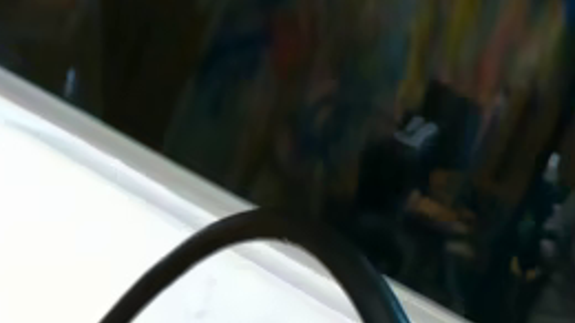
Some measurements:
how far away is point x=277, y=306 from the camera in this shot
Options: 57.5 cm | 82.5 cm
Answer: 57.5 cm
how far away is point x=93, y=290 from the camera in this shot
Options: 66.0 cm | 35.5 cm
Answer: 66.0 cm
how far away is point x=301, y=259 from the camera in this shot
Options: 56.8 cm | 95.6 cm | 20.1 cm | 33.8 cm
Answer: 56.8 cm
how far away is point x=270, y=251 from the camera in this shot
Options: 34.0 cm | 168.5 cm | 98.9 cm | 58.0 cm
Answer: 58.0 cm
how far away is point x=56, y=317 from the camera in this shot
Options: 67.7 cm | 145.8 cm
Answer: 67.7 cm
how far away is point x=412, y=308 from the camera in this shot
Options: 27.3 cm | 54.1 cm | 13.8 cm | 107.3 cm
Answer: 54.1 cm
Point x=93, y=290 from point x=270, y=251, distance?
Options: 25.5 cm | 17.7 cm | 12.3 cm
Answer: 17.7 cm
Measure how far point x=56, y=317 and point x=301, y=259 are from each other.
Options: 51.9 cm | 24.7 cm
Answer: 24.7 cm
